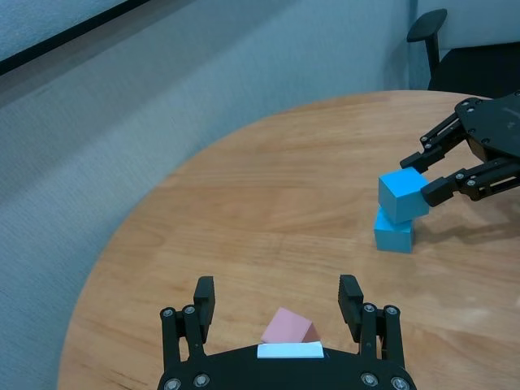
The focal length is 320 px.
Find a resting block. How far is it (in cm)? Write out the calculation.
Position in the image: (394, 237)
Opposite edges: (374, 228), (413, 232)
Size in pixels = sqrt((413 - 374)^2 + (232 - 228)^2) = 39 px
Physical size: about 3.2 cm
Distance = focal length * physical size / size in pixels = 320 * 3.2 / 39 = 26.3 cm
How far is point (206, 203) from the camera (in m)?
0.454
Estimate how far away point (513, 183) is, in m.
0.219
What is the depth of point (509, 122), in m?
0.228
